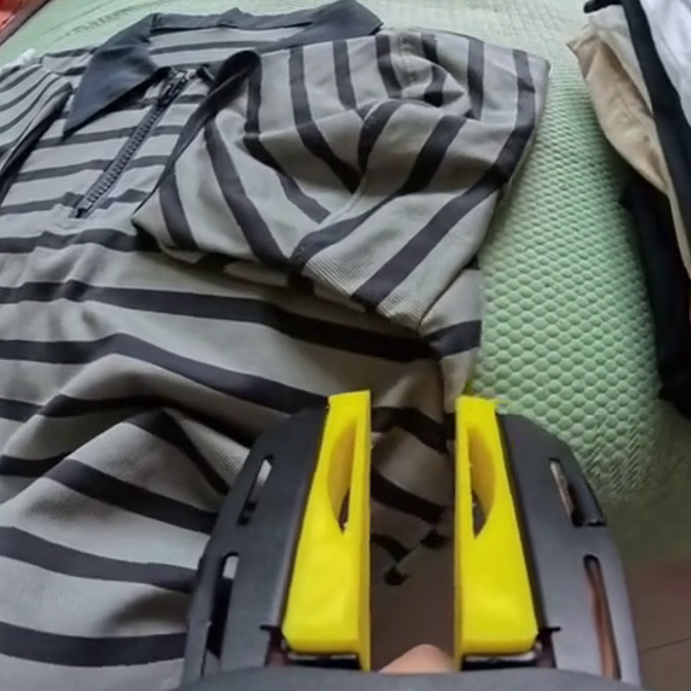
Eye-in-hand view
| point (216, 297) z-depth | 20.9 cm |
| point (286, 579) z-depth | 6.5 cm |
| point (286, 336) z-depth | 19.9 cm |
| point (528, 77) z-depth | 27.9 cm |
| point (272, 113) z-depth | 25.5 cm |
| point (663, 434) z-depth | 17.2 cm |
